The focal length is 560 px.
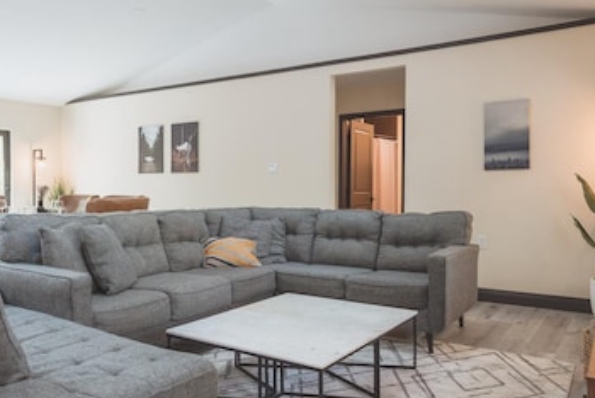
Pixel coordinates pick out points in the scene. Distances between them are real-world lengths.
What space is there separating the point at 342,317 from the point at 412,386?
0.54m

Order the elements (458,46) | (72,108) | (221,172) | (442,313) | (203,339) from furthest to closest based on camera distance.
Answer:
(72,108)
(221,172)
(458,46)
(442,313)
(203,339)

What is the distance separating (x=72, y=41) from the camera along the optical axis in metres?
6.30

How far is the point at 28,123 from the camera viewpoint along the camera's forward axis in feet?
27.3

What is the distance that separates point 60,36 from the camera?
20.0 ft

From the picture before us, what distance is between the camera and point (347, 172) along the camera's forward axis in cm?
710

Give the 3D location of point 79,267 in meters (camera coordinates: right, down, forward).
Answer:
(-1.32, 0.41, 3.22)

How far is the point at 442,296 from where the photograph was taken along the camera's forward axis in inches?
147

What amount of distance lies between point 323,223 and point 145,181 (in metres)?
3.98

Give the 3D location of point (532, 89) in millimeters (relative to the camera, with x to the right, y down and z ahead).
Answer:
(2051, -943, 5339)

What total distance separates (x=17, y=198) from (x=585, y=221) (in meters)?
7.41

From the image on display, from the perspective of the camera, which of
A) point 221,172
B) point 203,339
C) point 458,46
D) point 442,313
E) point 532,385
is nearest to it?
point 203,339

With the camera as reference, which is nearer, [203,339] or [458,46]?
[203,339]

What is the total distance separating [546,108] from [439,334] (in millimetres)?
2356

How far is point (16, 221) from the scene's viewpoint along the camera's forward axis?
337 centimetres

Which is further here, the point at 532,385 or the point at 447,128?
the point at 447,128

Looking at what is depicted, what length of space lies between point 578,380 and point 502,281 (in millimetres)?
2209

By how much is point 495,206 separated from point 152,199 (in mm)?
4577

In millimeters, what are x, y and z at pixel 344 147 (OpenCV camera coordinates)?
(549, -619, 7121)

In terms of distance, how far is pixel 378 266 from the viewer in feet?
14.5

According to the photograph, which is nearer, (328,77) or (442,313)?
(442,313)

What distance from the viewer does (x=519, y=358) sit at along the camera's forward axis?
144 inches

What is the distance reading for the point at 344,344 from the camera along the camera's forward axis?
2.52 metres
